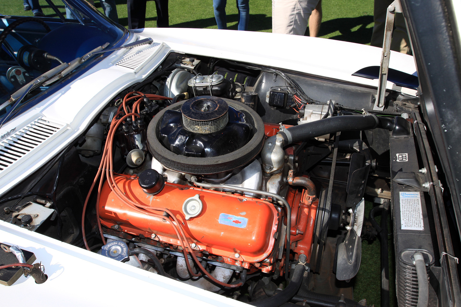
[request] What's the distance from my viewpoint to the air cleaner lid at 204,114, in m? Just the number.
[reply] 1.293
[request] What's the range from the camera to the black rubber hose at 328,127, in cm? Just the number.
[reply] 140.5
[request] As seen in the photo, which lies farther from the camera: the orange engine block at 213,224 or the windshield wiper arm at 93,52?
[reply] windshield wiper arm
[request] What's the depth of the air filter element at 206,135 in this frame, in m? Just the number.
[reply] 1.319
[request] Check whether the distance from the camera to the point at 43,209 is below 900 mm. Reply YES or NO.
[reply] NO
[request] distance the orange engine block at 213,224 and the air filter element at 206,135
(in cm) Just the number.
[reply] 29.3
